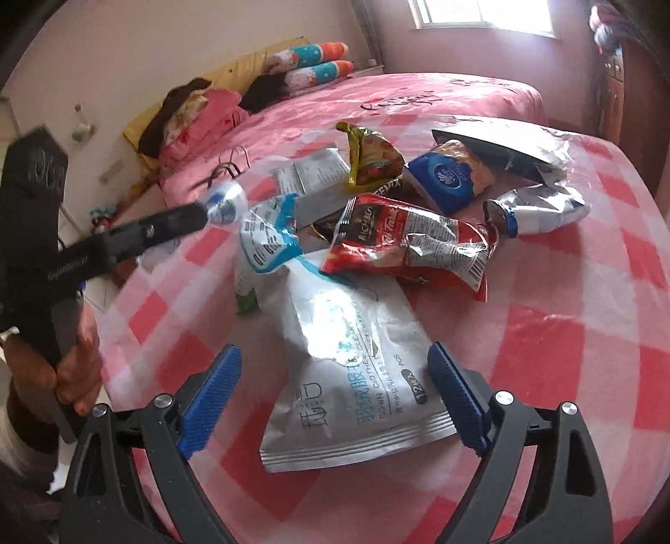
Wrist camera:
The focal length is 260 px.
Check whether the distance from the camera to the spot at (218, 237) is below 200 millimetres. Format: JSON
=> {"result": false}
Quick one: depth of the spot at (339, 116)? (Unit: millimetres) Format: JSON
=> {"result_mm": 817}
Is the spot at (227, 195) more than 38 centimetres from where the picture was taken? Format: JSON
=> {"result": false}
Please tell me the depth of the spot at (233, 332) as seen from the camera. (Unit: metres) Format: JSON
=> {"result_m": 0.182}
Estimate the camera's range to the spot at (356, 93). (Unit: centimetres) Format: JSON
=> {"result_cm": 109.4}
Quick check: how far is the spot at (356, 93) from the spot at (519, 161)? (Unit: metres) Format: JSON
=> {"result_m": 1.261}
